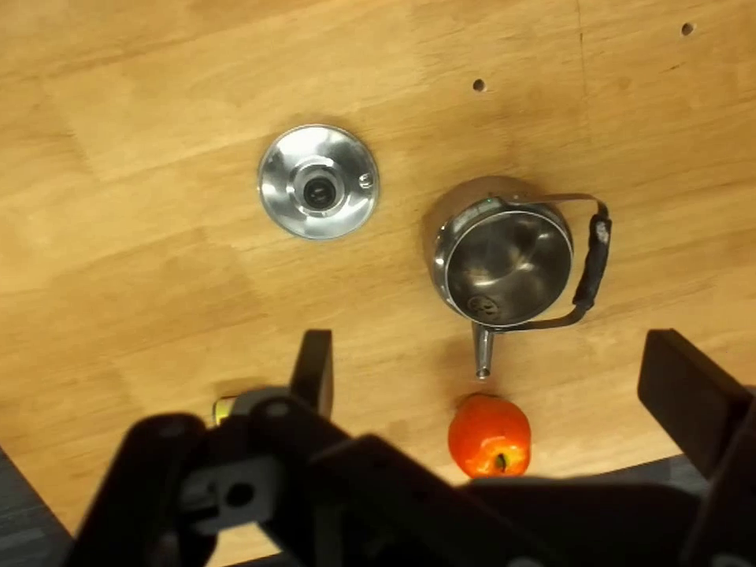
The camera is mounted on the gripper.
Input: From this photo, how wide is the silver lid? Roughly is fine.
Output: 94 millimetres
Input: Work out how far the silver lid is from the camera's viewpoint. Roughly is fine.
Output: 437 millimetres
